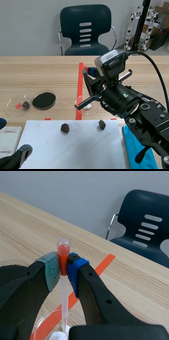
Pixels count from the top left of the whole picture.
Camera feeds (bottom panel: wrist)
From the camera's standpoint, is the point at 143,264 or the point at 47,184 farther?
the point at 47,184

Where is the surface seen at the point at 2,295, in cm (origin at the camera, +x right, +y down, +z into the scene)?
(-3.9, 1.9, 6.2)

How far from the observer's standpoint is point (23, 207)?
1.892 feet

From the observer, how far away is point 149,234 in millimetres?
932

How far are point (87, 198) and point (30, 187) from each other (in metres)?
0.40

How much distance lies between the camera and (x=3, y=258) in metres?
0.32

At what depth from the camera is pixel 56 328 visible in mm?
220

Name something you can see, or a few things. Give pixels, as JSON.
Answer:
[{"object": "clear petri dish", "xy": [43, 322]}, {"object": "white mineral", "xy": [58, 336]}, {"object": "clear dropper", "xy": [63, 249]}]

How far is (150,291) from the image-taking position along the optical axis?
1.071 ft

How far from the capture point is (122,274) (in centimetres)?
35.4

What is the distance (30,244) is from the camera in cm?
38.6

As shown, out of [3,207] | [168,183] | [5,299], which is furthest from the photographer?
[168,183]

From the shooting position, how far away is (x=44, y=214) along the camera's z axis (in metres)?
0.55

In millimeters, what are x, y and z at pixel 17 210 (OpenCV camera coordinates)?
(-275, -187, 546)

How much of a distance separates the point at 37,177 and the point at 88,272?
967 millimetres

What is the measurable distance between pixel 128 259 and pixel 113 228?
655 millimetres

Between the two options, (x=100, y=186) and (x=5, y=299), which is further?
(x=100, y=186)

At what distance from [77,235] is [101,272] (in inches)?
6.97
